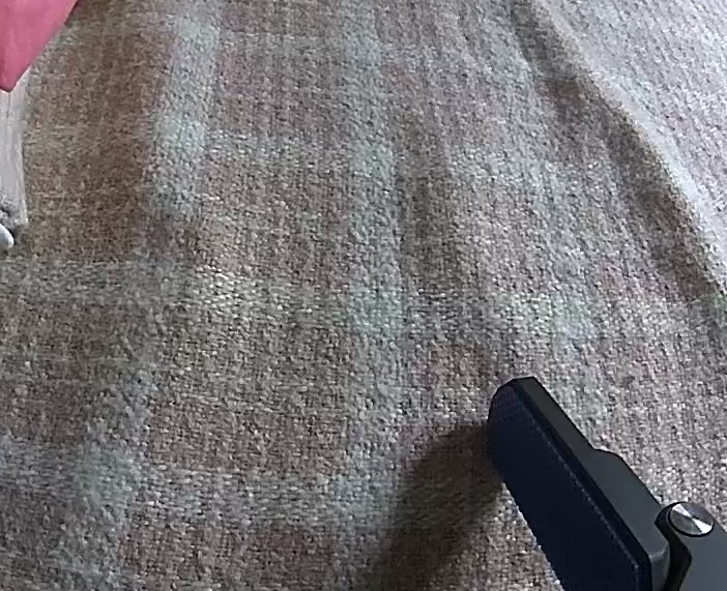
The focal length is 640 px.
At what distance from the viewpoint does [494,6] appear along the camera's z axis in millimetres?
193

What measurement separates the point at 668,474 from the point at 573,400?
0.093 feet

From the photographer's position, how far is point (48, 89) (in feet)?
0.470

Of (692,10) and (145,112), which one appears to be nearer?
(145,112)

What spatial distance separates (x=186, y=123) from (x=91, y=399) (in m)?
0.073

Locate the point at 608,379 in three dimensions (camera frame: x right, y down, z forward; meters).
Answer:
(0.053, 0.019, 0.130)

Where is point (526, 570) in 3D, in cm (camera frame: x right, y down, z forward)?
(3.2, 5.1, 10.8)

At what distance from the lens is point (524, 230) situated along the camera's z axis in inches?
5.77

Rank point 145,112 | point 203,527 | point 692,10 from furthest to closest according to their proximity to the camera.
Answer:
1. point 692,10
2. point 145,112
3. point 203,527

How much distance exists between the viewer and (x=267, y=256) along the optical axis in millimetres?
133

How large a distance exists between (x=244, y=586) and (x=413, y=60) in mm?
140

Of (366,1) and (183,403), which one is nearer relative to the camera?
(183,403)

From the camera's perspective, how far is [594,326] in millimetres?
136

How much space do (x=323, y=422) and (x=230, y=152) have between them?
6.8 cm

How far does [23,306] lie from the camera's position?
0.115 meters

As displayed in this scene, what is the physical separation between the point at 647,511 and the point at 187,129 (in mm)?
127

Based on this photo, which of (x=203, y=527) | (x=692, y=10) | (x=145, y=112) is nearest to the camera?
(x=203, y=527)

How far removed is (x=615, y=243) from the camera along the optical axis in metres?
0.149

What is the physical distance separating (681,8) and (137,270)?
0.756ft

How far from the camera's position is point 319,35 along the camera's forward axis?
171mm

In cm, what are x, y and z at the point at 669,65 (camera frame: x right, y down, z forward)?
(11.1, -7.3, 19.5)

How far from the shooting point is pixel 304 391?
11.9 centimetres

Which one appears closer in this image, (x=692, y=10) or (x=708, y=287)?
(x=708, y=287)
